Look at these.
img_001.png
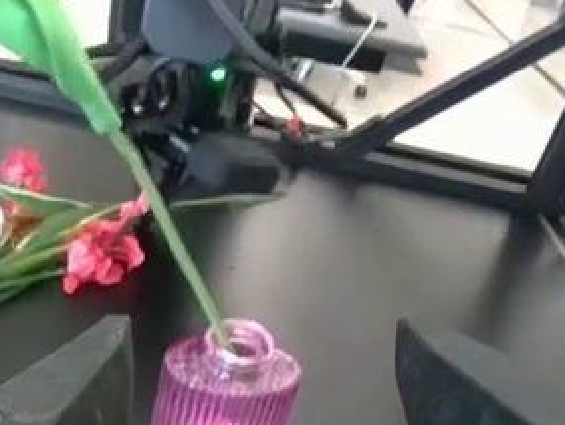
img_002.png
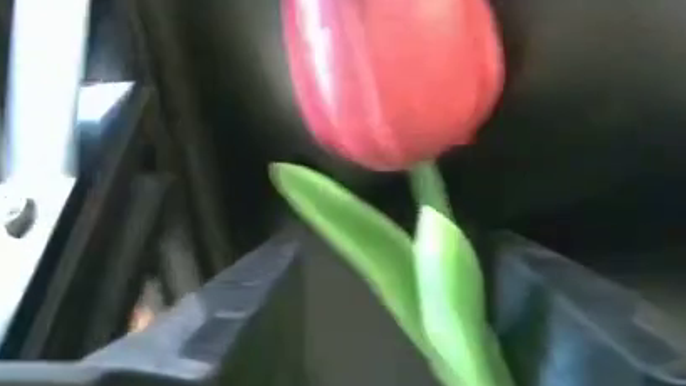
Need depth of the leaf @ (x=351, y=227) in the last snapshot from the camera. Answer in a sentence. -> It's roughly 111 mm from the lens.
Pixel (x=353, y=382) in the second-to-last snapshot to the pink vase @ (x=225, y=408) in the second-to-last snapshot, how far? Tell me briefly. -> Around 146 mm.
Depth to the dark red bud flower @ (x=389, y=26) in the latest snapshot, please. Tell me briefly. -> Estimated at 80 mm.
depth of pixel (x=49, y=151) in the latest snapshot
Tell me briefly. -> Around 102 mm.
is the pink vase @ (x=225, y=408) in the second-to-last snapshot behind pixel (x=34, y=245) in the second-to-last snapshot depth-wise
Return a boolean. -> false
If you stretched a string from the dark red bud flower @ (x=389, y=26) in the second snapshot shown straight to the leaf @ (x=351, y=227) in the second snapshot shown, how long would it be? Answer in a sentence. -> That's roughly 45 mm.
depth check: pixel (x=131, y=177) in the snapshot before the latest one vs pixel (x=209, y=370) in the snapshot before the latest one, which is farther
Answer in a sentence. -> Pixel (x=131, y=177) in the snapshot before the latest one is the farther one.
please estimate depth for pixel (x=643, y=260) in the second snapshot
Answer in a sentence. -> The camera is 104 mm from pixel (x=643, y=260) in the second snapshot.
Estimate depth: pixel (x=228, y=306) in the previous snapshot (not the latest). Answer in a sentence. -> It's roughly 461 mm from the lens.
